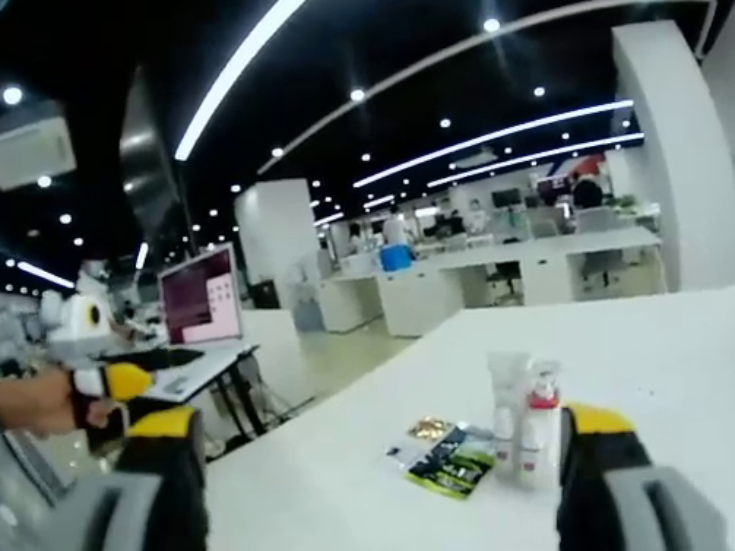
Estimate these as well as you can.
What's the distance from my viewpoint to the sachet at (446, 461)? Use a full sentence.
From the look of it, the sachet at (446, 461) is 1.3 feet from the camera.
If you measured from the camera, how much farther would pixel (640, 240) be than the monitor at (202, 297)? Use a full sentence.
The depth offset of pixel (640, 240) relative to the monitor at (202, 297) is 2.8 feet.
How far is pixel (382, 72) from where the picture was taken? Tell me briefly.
The depth at pixel (382, 72) is 8.9 feet.
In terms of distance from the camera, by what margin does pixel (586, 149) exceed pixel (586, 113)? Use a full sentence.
Behind pixel (586, 113), at a greater camera distance, sits pixel (586, 149), by 3.4 feet.
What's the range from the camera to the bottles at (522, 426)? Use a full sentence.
The distance from the camera to the bottles at (522, 426) comes out to 1.0 feet.
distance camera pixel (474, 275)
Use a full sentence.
From the viewpoint of this photo, pixel (474, 275) is 10.4 feet away.
